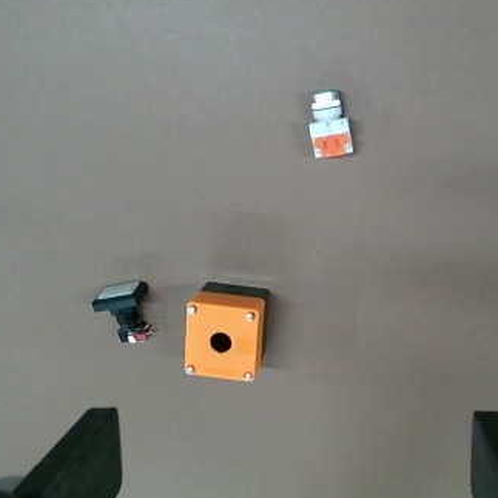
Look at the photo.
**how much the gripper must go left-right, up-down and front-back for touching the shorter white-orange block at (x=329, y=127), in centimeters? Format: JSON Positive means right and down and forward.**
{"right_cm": 0.6, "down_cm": -11.4, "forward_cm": 41.5}

